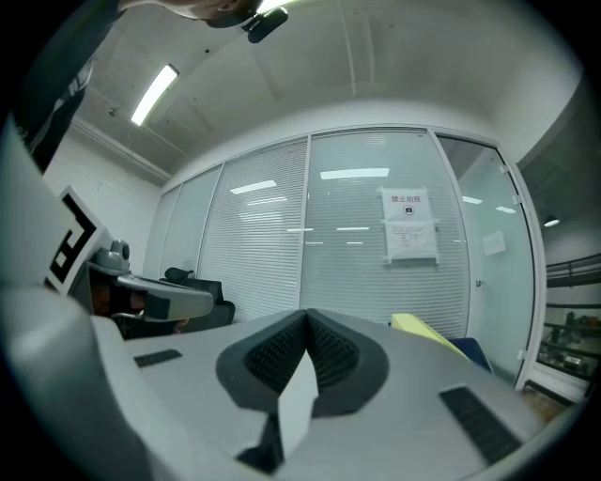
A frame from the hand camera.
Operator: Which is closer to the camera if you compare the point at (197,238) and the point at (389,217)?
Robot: point at (389,217)
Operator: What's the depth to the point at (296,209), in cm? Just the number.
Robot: 102.4
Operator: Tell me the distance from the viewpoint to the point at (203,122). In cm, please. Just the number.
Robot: 179.3
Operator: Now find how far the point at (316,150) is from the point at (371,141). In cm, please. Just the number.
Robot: 47.4
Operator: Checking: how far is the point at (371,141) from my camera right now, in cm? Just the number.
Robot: 98.1
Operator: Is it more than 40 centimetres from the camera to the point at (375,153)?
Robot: yes
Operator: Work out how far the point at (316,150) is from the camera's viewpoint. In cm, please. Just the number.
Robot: 112.0
